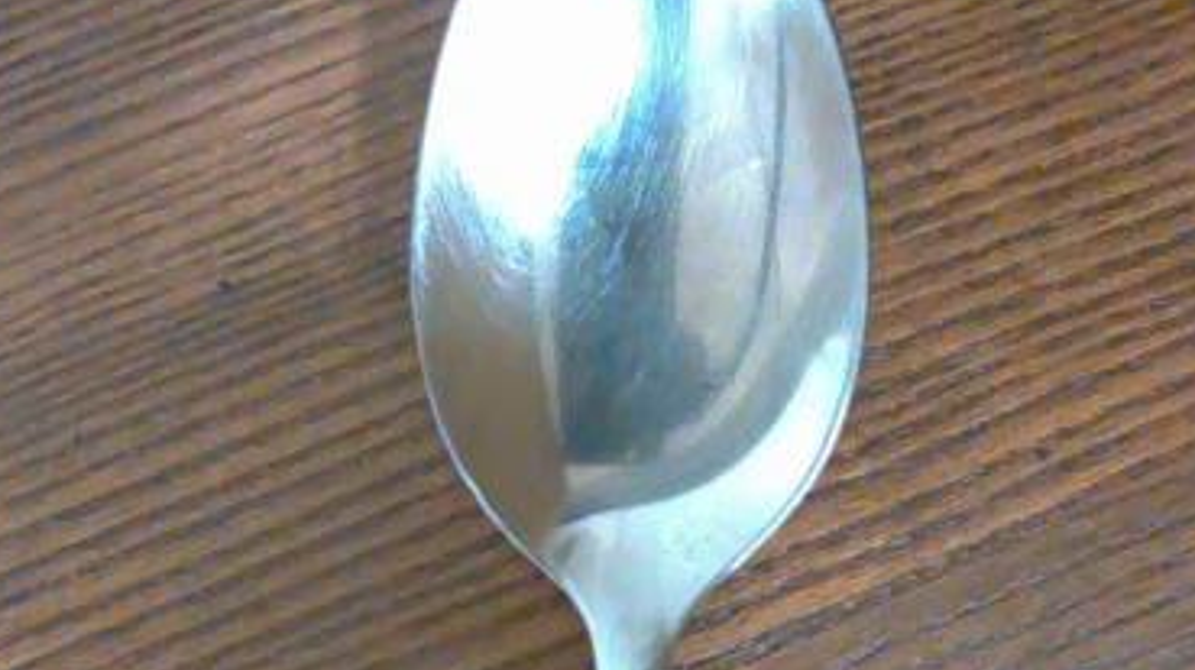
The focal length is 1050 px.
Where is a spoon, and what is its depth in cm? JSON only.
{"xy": [642, 208], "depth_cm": 9.8}
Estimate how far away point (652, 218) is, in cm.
9.8
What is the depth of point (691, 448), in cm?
9.9
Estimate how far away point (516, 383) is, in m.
0.099
